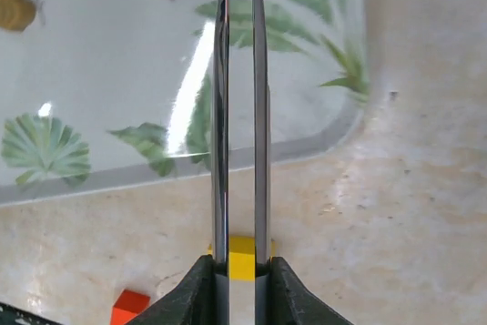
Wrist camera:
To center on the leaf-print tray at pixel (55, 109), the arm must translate left.
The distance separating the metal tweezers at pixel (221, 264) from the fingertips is 2 cm.
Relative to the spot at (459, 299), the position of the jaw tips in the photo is higher.
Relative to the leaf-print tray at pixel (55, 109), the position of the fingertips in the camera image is lower.
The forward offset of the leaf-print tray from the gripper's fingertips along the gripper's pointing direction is 16 cm.
